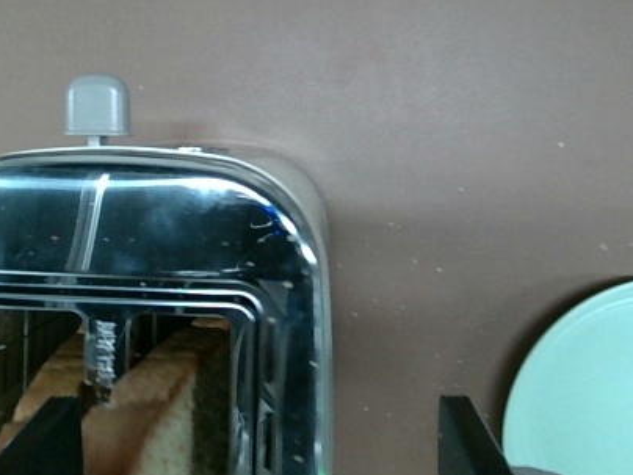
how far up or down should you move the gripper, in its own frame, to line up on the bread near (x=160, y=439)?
down: 25 mm
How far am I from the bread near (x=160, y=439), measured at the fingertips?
51 mm
